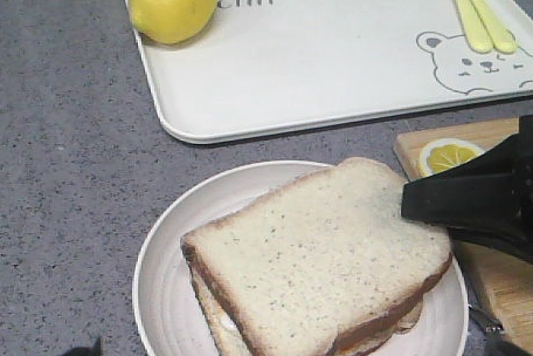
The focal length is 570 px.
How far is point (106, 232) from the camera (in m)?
0.38
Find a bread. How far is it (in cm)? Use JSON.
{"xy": [317, 269], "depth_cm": 30.9}
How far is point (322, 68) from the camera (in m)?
0.50
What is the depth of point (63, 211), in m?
0.39
